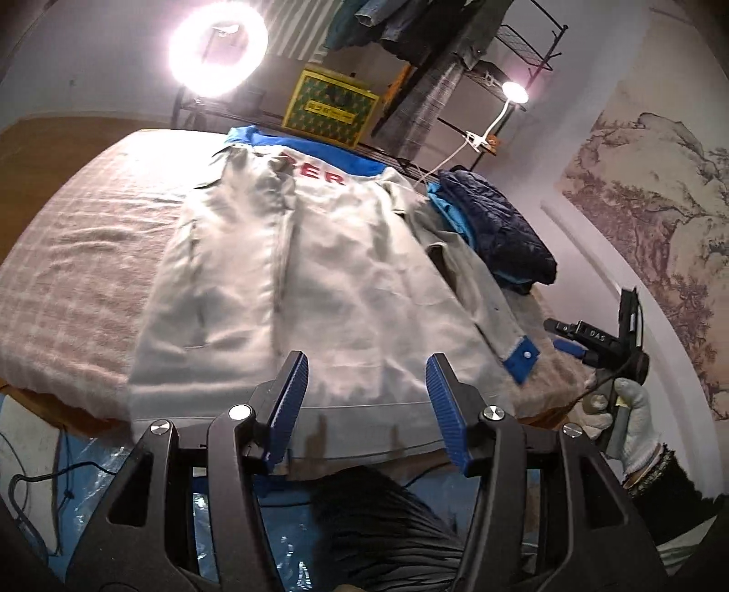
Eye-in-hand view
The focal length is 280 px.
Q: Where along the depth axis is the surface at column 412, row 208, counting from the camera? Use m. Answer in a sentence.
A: The depth is 0.514 meters.
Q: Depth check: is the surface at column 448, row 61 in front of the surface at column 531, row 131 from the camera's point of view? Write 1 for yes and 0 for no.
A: 1
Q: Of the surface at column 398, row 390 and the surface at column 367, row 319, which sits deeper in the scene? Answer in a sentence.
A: I think the surface at column 367, row 319.
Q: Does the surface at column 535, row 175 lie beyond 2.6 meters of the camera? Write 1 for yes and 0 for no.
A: 0
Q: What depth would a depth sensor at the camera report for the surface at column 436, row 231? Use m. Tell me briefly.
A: Roughly 0.580 meters.
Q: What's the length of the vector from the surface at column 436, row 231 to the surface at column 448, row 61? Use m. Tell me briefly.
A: Looks like 0.739 meters.
